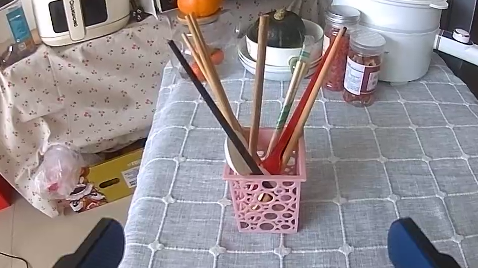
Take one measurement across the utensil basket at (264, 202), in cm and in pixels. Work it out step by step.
Actual size: about 7.0 cm
Opposite edges: (228, 187), (301, 184)
Size in pixels = sqrt((301 - 228)^2 + (187 - 184)^2) = 73 px
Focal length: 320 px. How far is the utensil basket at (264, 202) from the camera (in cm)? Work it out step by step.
Depth = focal length * actual size / size in pixels = 320 * 7.0 / 73 = 30.7 cm
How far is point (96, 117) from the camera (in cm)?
67.7
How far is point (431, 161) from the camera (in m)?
0.41
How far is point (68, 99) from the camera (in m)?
0.62
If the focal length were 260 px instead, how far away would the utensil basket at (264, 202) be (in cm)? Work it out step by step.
Depth = focal length * actual size / size in pixels = 260 * 7.0 / 73 = 24.9 cm
